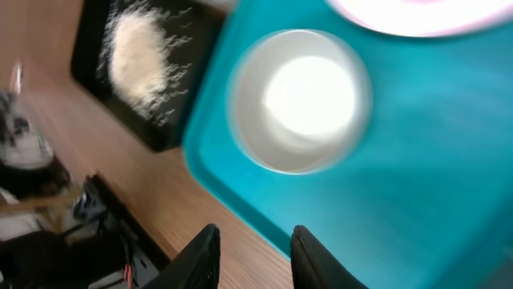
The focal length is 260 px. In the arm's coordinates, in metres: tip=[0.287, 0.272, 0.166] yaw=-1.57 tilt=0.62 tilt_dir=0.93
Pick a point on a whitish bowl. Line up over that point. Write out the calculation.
Whitish bowl: pixel (300, 101)
Spot straight below the gripper: (346, 170)
Gap right in the image ≈ -0.045 m
Gap up in the image ≈ 0.065 m
Image right, in the arm's axes = (cos(yaw), sin(yaw)) = (cos(-1.57), sin(-1.57)) = (0.001, -1.000)
Image up, in the arm's axes = (-sin(yaw), cos(yaw)) = (1.000, 0.001)
Move = gap right × image right + gap up × image up = -0.045 × (0.001, -1.000) + 0.065 × (1.000, 0.001) = (0.065, 0.045) m
Target = tip + move = (0.287, 0.272) + (0.065, 0.045) = (0.352, 0.317) m
Length of the move = √(0.065² + 0.045²) = 0.079 m
Lined up before moving (within 0.02 m)? 0.079 ≥ 0.02, so no
